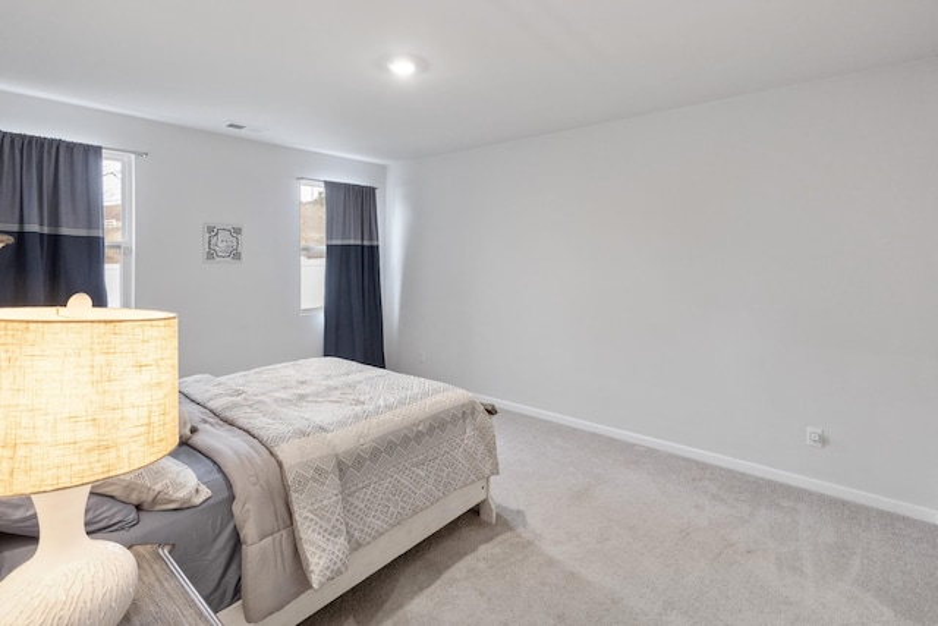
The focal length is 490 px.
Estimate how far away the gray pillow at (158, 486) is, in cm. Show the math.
Opposite edges: (91, 488), (211, 495)
Real size ≈ 36.8 cm
Size in the image = √((211 - 91)² + (495 - 488)²) = 120 px
Distance = focal length × real size / size in the image = 490 × 36.8 / 120 = 150.3 cm
